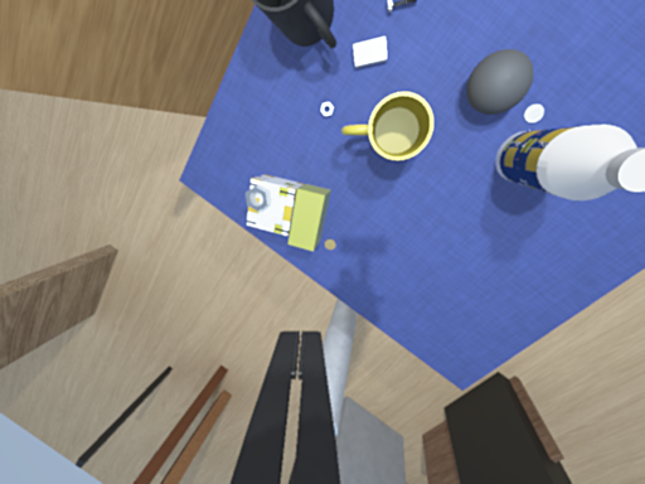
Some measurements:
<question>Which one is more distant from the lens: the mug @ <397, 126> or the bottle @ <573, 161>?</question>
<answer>mug</answer>
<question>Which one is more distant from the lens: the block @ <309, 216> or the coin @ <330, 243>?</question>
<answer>coin</answer>
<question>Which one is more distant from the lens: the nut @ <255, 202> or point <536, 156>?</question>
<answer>nut @ <255, 202></answer>
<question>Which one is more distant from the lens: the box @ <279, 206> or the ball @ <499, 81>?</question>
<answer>box</answer>
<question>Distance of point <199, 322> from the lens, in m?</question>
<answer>1.88</answer>
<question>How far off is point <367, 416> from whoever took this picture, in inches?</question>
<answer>70</answer>
